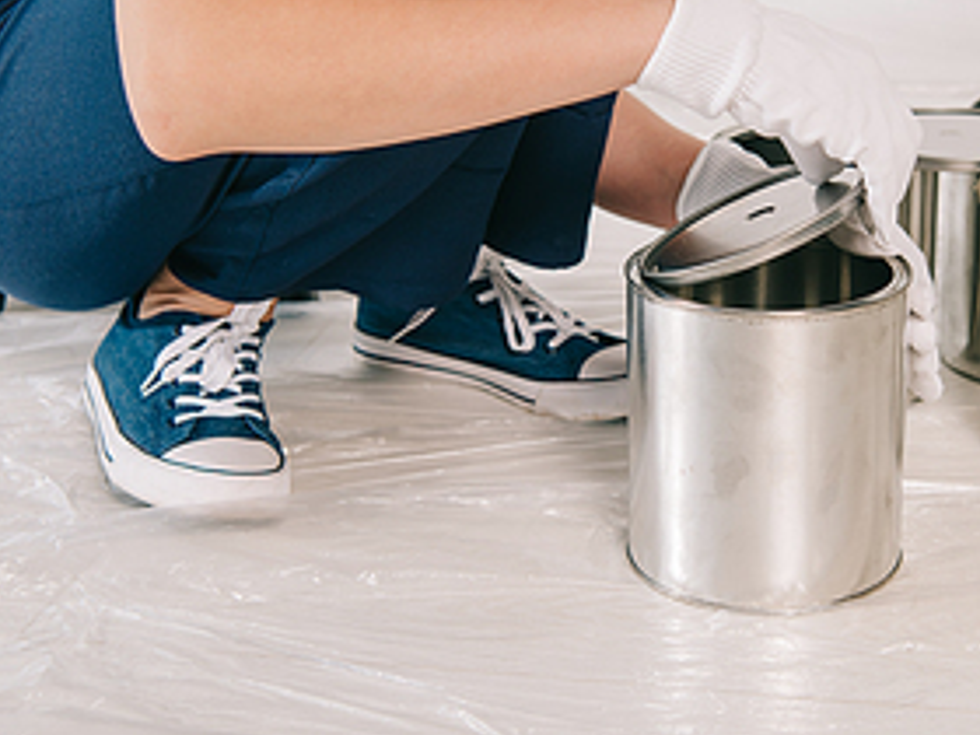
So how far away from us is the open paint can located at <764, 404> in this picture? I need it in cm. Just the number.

129.0

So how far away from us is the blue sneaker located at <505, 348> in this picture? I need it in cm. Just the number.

162.1

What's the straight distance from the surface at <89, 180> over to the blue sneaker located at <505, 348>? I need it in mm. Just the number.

348

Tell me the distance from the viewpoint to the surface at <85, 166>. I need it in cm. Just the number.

138.5

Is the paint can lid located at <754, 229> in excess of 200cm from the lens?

no

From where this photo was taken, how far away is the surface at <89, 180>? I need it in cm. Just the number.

139.1

